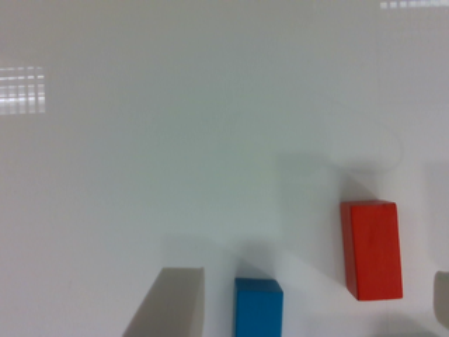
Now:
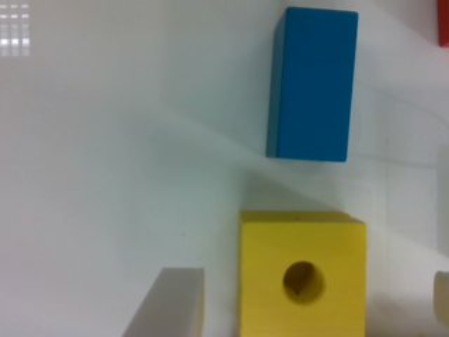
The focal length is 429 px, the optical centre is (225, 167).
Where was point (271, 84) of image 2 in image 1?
[233, 316]
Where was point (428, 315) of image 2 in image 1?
out of view
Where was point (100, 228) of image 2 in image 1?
out of view
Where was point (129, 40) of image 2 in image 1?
[138, 288]
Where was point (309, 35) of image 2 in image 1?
[252, 306]
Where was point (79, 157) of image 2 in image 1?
out of view
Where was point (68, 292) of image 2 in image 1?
out of view
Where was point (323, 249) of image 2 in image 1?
out of view
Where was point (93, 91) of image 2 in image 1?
[114, 323]
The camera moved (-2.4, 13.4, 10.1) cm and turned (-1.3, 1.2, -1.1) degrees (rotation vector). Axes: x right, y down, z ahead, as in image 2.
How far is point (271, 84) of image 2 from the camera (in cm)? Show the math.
In image 1: (233, 316)
Lens distortion: small
With the camera's turn undone = (233, 316) rotated by (1.3, -1.2, 1.1) degrees = (221, 305)
Parallax in y = 305 - 84 = 221 px
Pixels from centre = 305 - 167 = 138 px
Depth = (focal length * move down - pixels from centre * move ahead) / parallax = (429 * 13.4 - 138 * 10.1) / 221 = (5748.6 - 1393.8) / 221 = 4354.8 / 221 = 19.7 cm
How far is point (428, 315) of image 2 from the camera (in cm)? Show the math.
In image 1: out of view, so can't triangulate
Depth by eye ~ 20.6 cm
